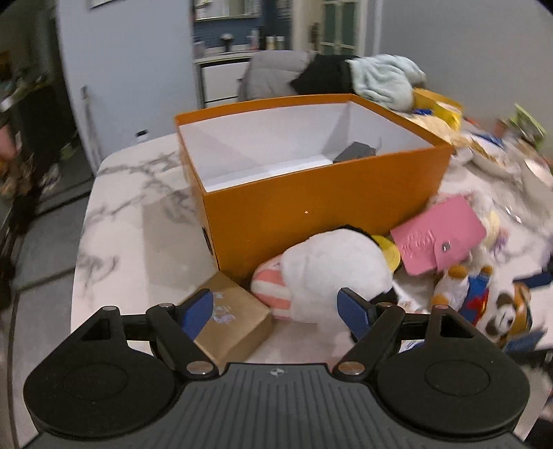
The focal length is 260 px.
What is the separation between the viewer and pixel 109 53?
1093 millimetres

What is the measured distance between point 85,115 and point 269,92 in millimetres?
1283

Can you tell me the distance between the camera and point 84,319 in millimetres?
203

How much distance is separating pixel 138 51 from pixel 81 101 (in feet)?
1.63

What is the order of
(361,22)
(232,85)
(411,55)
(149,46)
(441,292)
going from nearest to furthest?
(441,292) → (411,55) → (361,22) → (149,46) → (232,85)

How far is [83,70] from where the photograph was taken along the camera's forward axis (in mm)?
1066

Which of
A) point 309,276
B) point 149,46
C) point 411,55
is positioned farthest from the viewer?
point 149,46

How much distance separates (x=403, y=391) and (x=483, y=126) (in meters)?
1.16

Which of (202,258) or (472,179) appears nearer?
(202,258)

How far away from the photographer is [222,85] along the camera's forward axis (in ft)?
5.56

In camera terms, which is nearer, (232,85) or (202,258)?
(202,258)

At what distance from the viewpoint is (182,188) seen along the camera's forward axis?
1.205 feet

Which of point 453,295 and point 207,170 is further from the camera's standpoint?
point 207,170

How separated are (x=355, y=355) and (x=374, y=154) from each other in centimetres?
27.8

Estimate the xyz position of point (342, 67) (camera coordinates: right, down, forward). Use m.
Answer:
(0.220, -0.555, 0.722)

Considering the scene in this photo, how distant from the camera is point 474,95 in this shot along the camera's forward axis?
712 mm

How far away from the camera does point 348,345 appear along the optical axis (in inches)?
7.87

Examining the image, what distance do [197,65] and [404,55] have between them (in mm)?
1380

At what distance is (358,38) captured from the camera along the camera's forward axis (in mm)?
1089

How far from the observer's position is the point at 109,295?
228 mm

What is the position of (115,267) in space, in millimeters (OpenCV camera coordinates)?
(-187, 40, 255)

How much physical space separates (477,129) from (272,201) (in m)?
1.06

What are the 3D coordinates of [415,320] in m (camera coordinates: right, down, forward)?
(0.054, 0.034, 0.087)
